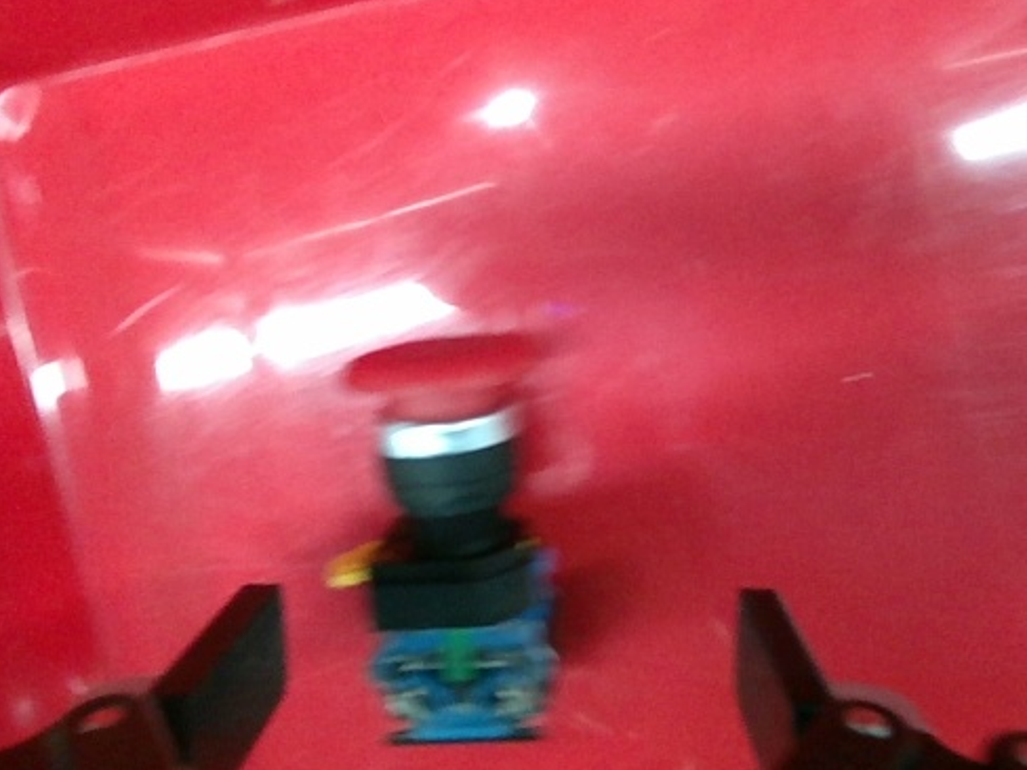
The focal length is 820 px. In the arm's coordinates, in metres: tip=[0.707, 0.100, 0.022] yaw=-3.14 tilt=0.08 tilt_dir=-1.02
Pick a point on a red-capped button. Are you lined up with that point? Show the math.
Red-capped button: pixel (453, 535)
Where the gripper would land: (511, 641)
Offset right in the picture ≈ -0.011 m
Offset up in the picture ≈ 0.023 m
Picture right, in the arm's axes = (cos(yaw), sin(yaw)) = (cos(-3.14), sin(-3.14)) = (-1.000, -0.002)
Picture up, in the arm's axes = (-sin(yaw), cos(yaw)) = (0.002, -1.000)
Move = offset right * picture right + offset up * picture up = -0.011 * (-1.000, -0.002) + 0.023 * (0.002, -1.000) = (0.011, -0.023) m
New position = tip + move = (0.707, 0.100) + (0.011, -0.023) = (0.718, 0.077) m
Length of the move = sqrt(0.011^2 + (-0.023)^2) = 0.025 m
Lined up (within 0.02 m)? 0.025 >= 0.02, so no
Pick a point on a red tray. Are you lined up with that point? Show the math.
Red tray: pixel (935, 343)
Where the gripper would land: (511, 641)
Offset right in the picture ≈ 0.093 m
Offset up in the picture ≈ 0.058 m
Picture right, in the arm's axes = (cos(yaw), sin(yaw)) = (cos(-3.14), sin(-3.14)) = (-1.000, -0.002)
Picture up, in the arm's axes = (-sin(yaw), cos(yaw)) = (0.002, -1.000)
Move = offset right * picture right + offset up * picture up = 0.093 * (-1.000, -0.002) + 0.058 * (0.002, -1.000) = (-0.093, -0.058) m
New position = tip + move = (0.707, 0.100) + (-0.093, -0.058) = (0.614, 0.042) m
Length of the move = sqrt((-0.093)^2 + (-0.058)^2) = 0.110 m
Lined up (within 0.02 m)? 0.110 >= 0.02, so no
